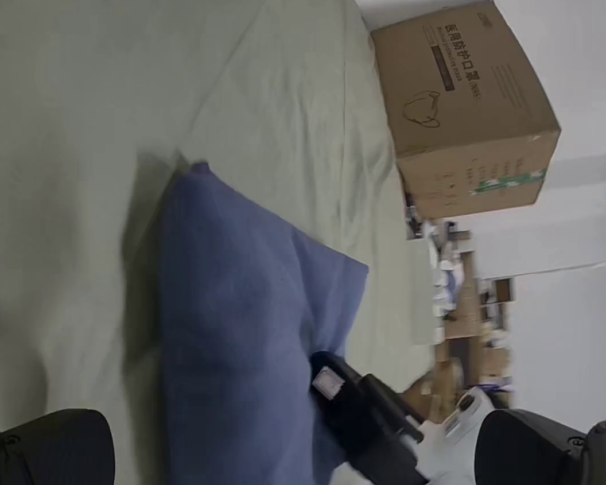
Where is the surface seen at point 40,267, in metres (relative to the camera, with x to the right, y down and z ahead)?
(-0.102, 0.009, 0.100)

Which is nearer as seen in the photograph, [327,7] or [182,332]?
[182,332]

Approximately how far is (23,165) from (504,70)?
1.109m

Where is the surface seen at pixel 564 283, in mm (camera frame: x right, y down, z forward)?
(2492, 365, 2439)

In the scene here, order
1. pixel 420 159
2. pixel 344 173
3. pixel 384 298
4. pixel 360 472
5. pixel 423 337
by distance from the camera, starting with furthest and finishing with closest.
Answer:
pixel 420 159
pixel 423 337
pixel 384 298
pixel 344 173
pixel 360 472

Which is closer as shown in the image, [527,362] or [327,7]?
[327,7]

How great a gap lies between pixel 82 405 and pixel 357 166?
456mm

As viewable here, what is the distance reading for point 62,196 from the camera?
11.3 cm

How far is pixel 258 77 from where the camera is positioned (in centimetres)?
27.0

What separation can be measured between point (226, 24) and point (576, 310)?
3.455 metres

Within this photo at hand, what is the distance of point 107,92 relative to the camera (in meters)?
0.136

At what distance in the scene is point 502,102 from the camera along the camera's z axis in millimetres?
765

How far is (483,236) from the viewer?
2882 millimetres

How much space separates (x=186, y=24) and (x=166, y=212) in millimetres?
147

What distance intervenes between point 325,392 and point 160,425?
4.89 inches

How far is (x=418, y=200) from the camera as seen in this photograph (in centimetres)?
113.0

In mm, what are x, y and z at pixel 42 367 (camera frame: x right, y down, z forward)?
(-102, 48, 95)

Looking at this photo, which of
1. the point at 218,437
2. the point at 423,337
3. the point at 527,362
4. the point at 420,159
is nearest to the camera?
the point at 218,437

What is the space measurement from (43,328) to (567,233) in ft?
11.646

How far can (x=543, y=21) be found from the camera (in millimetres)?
854

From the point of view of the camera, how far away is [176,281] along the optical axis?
146 millimetres

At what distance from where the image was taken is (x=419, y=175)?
96.0 cm

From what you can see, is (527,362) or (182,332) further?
(527,362)
